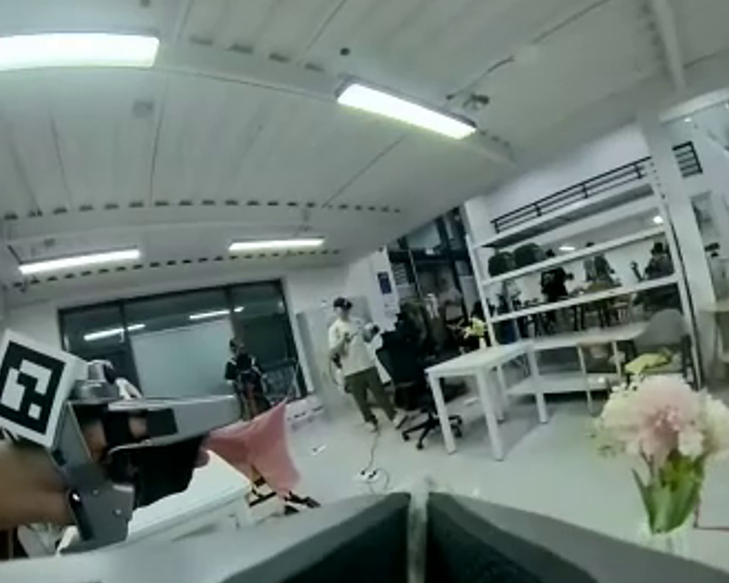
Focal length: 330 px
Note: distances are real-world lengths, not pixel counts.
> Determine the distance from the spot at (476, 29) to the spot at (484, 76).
40.1 centimeters.
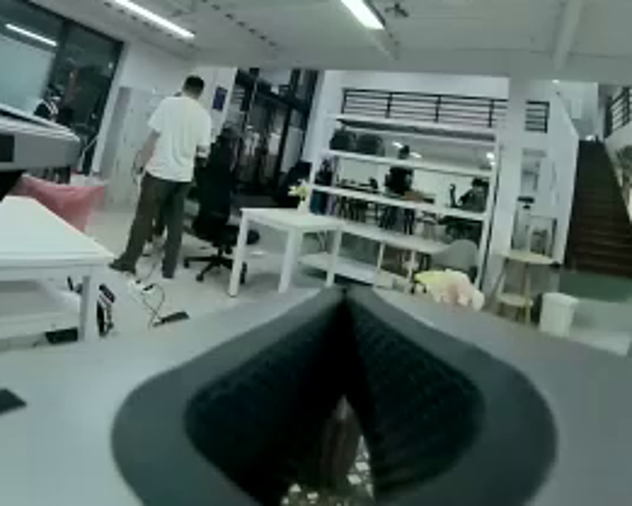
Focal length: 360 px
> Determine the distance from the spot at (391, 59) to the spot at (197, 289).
321.1 centimeters.
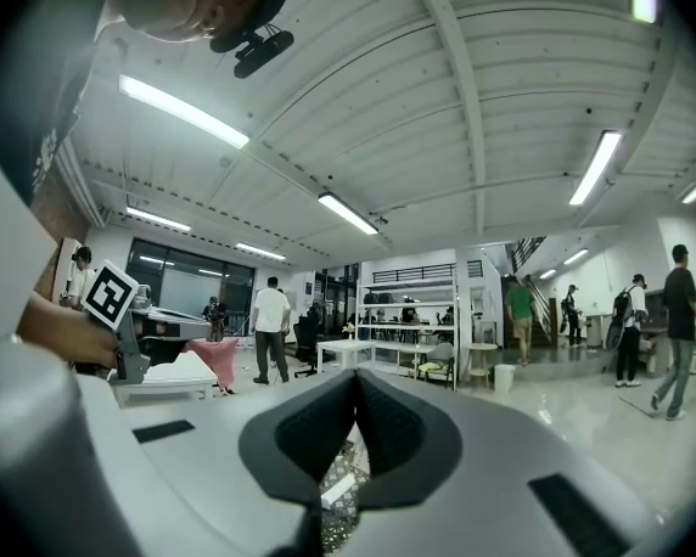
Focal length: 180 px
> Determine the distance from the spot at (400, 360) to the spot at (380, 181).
264.4 centimeters.
